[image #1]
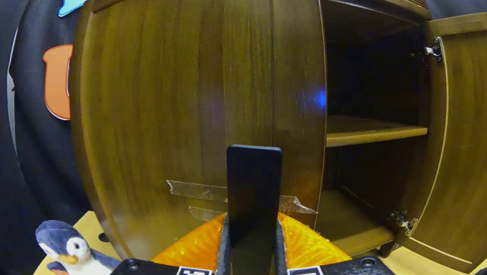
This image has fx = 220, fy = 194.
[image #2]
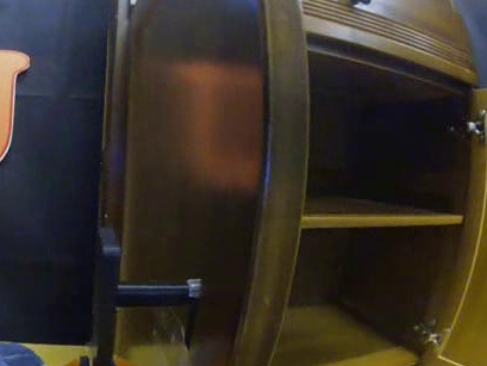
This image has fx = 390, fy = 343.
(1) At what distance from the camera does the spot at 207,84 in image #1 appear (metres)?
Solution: 0.150 meters
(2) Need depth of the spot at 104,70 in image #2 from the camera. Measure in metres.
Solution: 0.697 meters
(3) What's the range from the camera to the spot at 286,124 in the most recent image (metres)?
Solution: 0.119 meters
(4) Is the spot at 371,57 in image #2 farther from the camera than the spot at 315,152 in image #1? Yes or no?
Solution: yes
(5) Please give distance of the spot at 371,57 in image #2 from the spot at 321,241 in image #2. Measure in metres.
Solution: 0.475 meters
